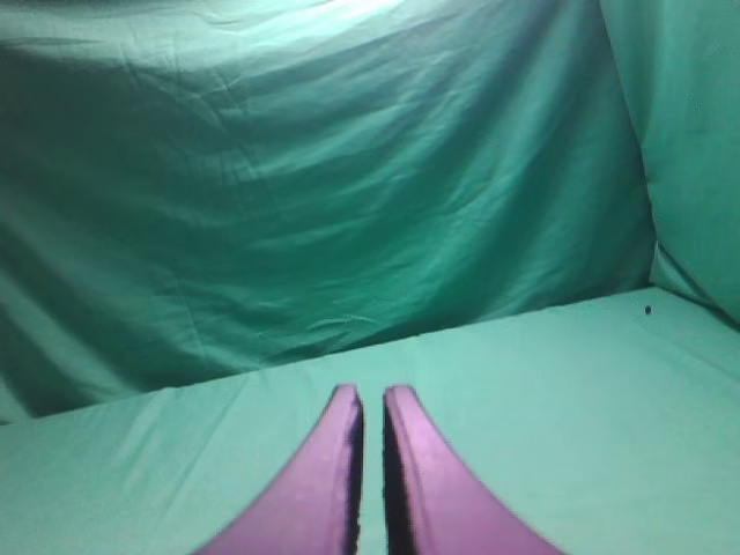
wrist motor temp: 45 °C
(1) depth of the table at (555,394)
Answer in inches. Roughly is fine.
Solution: ~22 in
(2) whether the point at (707,364) is farther from the viewer than the point at (361,175)
Return a boolean.
Solution: false
(3) What depth does the camera see the point at (187,56) at (inches)? Roughly is fine.
Solution: ~27 in
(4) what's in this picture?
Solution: A pair of purplish-pink gripper fingers points at a mostly empty surface covered in green cloth, with green fabric hanging behind it and a tiny dark object near the back right.
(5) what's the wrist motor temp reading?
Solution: 45 °C
(6) how far between the point at (361,175) and the point at (524,58)
Answer in inches. Roughly is fine.
Solution: ~10 in
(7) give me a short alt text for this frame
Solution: Pink gripper fingers over a nearly empty green-draped workspace.
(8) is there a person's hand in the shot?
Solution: No, none in view.
